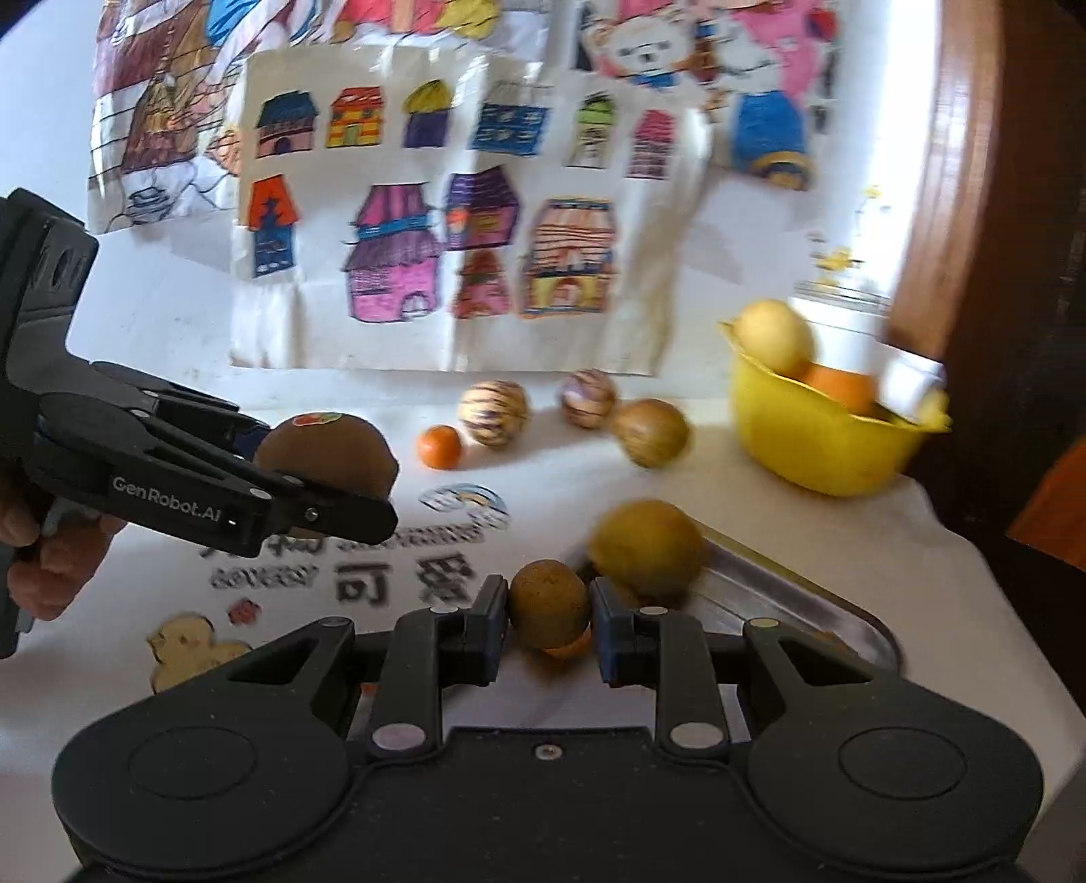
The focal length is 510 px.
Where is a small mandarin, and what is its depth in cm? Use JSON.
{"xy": [440, 447], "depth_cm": 34.9}
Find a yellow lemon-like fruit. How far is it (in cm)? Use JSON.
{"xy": [649, 551], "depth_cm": 25.4}
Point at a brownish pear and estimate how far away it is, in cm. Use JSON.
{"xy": [652, 433], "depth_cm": 36.5}
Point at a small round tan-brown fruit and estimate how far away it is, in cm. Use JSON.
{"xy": [548, 606], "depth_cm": 13.7}
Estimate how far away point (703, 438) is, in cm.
43.6
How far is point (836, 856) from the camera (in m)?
0.033
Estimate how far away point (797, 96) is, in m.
0.332
